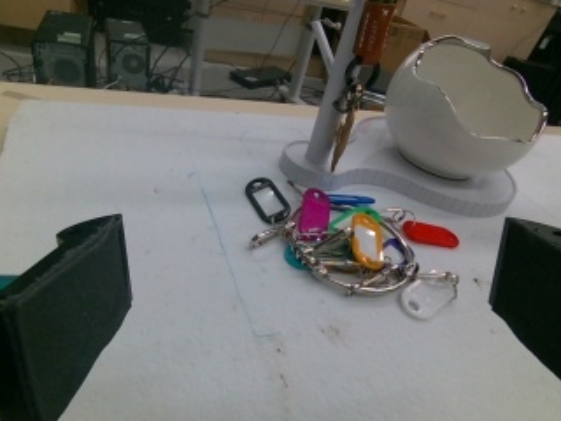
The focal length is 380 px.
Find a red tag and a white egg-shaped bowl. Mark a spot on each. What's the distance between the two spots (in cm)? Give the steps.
Red tag: at (423, 232), depth ~ 29.3 cm
White egg-shaped bowl: at (456, 132), depth ~ 30.3 cm
Difference across the image ~ 8.5 cm
Depth difference = 30.3 - 29.3 = 1.0 cm
Total distance = sqrt(difference across the image**2 + depth difference**2) = sqrt(8.5**2 + 1.0**2) = 8.6 cm
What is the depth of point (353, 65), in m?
0.265
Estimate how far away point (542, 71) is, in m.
2.759
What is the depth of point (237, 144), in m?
0.345
